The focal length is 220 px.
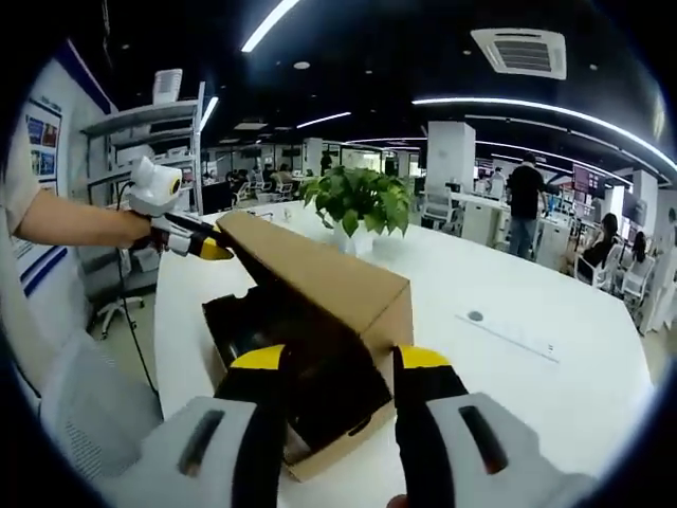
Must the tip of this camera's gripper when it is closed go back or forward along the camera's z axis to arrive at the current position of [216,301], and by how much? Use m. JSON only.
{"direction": "forward", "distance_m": 0.196}

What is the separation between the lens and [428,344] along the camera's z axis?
0.359 m

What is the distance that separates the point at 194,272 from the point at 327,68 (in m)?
3.428

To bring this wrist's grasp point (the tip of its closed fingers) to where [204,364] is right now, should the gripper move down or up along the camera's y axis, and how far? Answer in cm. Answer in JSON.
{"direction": "down", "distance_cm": 13.6}

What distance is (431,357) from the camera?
8.6cm

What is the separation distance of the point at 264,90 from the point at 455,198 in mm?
3855

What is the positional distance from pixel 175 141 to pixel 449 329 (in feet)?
14.000

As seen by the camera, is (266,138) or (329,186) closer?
(329,186)

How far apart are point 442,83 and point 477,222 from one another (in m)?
2.374

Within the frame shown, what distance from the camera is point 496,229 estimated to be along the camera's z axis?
272.7cm

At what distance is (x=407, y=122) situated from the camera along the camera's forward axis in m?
5.077

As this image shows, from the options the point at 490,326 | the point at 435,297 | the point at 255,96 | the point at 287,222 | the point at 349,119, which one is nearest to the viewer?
the point at 490,326

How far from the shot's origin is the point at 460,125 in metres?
4.236

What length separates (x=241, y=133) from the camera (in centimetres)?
539.6

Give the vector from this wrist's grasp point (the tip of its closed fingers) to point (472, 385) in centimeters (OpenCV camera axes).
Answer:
(19.7, 15.7, 12.7)

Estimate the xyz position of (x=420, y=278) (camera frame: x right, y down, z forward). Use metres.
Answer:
(0.230, 0.080, 0.599)

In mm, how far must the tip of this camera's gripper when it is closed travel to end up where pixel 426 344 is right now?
298

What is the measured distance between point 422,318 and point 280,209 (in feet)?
4.360

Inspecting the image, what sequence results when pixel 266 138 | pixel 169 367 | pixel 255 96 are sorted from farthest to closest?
pixel 266 138, pixel 255 96, pixel 169 367

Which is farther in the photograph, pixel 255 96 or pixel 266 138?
pixel 266 138

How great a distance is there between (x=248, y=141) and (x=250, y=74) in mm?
3365

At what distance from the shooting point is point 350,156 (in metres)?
5.692

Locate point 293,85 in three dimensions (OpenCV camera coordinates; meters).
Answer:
(-0.821, -2.975, 3.145)

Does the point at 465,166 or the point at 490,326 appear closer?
the point at 490,326

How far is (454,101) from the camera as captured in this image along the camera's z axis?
118.02 inches

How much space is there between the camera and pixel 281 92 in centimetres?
346.6

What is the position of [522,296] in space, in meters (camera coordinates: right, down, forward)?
(0.527, 0.134, 0.472)
